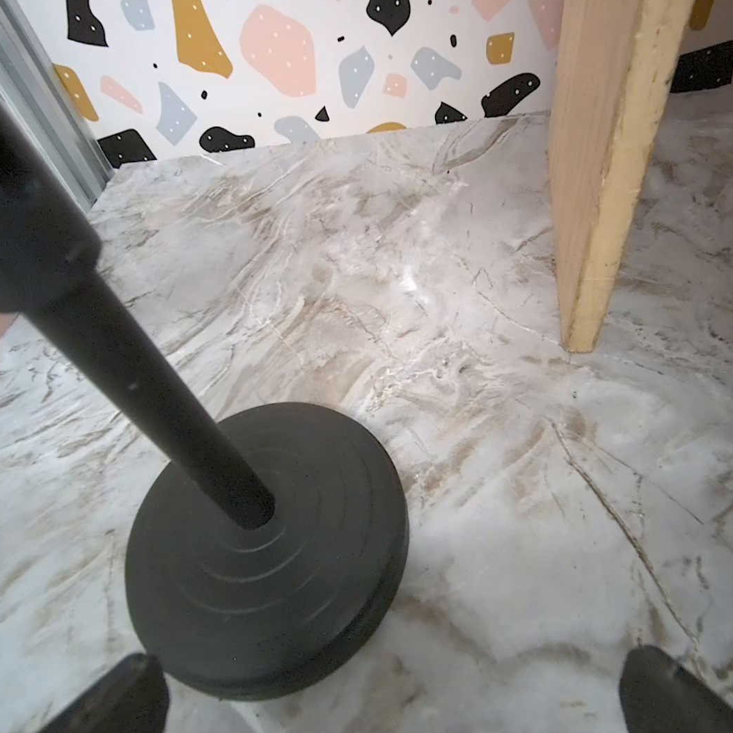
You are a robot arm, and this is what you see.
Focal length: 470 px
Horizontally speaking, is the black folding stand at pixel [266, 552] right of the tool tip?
nope
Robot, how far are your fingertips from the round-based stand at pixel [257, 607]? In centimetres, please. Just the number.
8.1
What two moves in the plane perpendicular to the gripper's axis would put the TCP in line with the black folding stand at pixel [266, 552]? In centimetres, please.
4.6 to the left, 3.1 down
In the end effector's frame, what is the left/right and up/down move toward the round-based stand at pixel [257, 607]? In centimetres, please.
4.7 to the left, 4.0 down
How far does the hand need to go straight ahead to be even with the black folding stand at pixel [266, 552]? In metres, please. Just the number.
0.067
